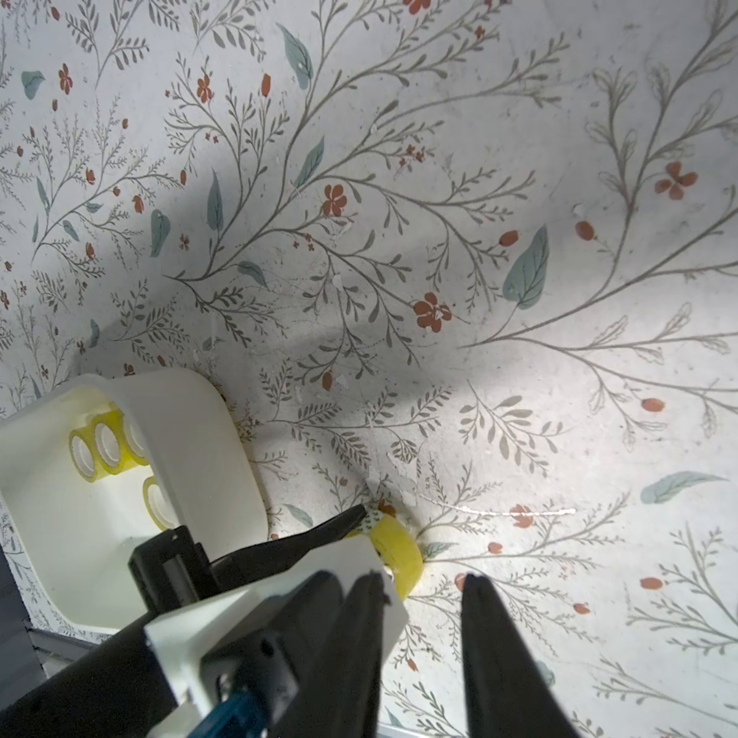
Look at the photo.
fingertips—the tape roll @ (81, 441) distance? Approximately 0.400 m.
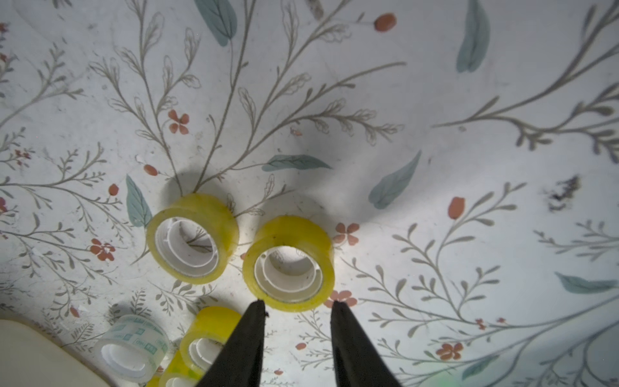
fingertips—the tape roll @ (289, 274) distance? Approximately 0.040 m.
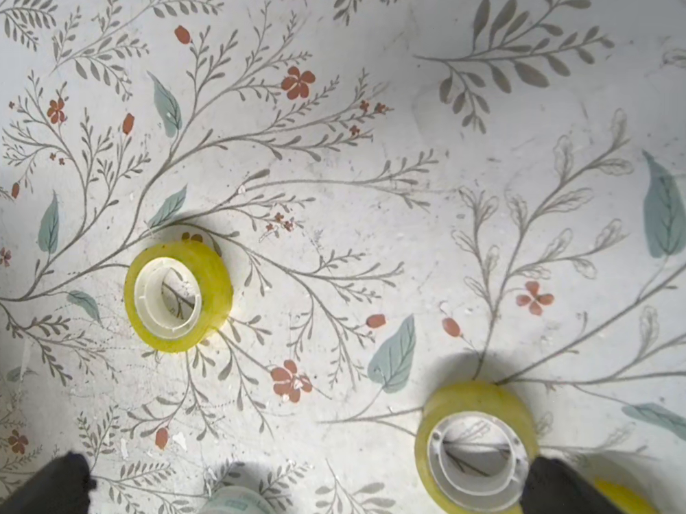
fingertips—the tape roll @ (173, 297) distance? Approximately 0.155 m.
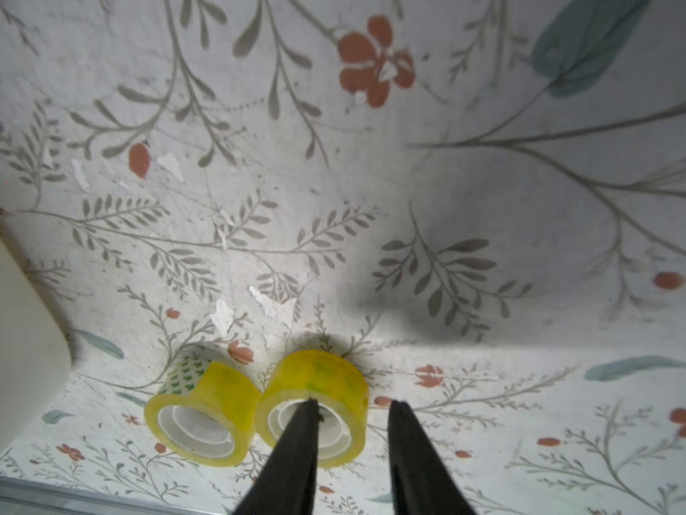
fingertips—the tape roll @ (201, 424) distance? Approximately 0.091 m.
